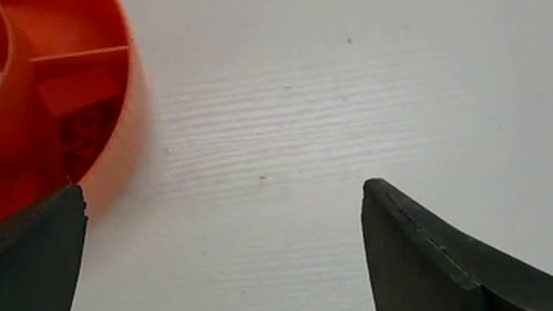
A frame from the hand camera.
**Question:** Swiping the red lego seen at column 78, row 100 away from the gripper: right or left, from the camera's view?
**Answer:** left

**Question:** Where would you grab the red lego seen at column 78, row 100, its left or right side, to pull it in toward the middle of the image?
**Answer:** right

